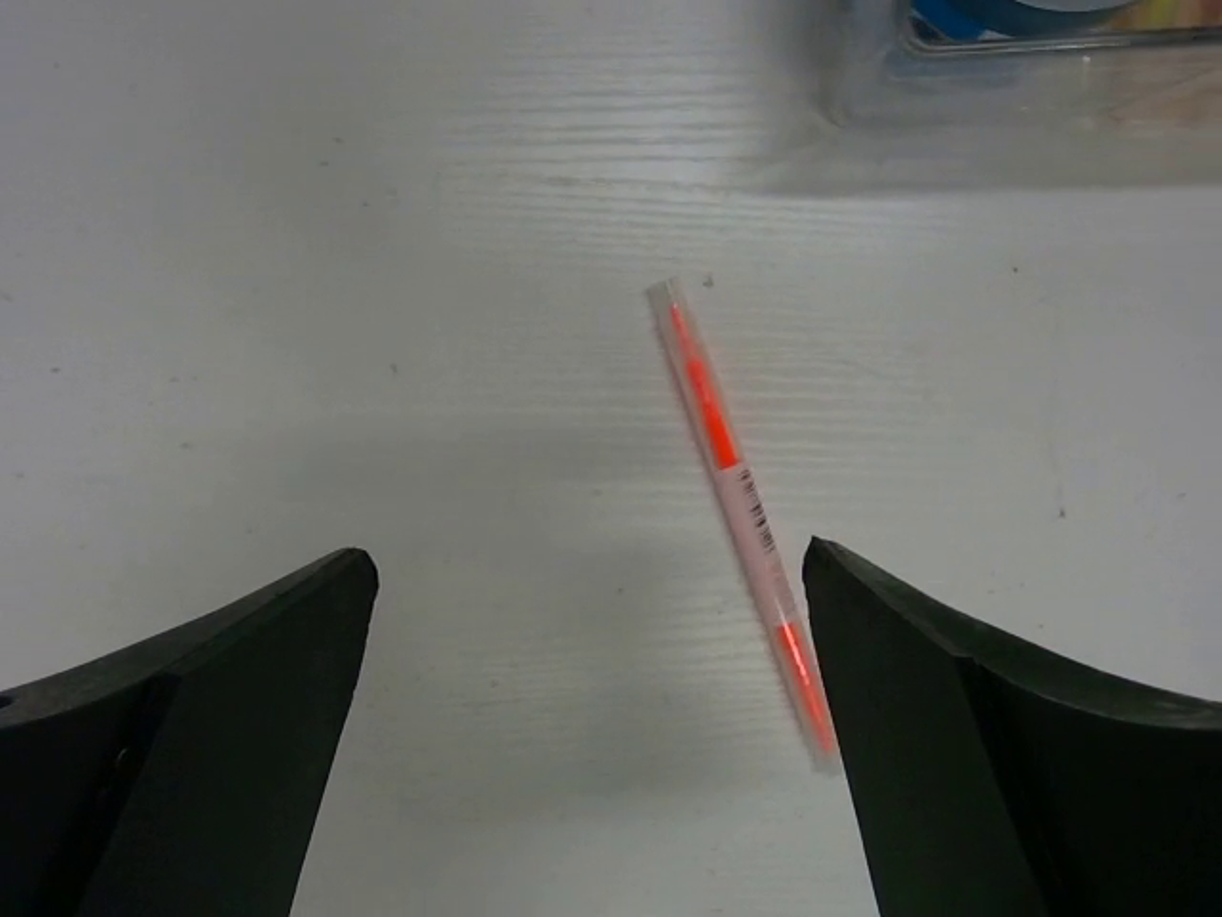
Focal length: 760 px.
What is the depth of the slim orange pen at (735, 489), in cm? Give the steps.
Physical size ≈ 14.9 cm
Edges: (663, 284), (830, 756)
Size in pixels = √((830 − 663)² + (756 − 284)²) = 501 px
Depth = focal length × physical size / size in pixels = 760 × 14.9 / 501 = 22.6 cm
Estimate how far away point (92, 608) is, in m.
0.207
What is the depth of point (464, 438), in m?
0.207
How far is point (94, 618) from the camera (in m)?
0.208
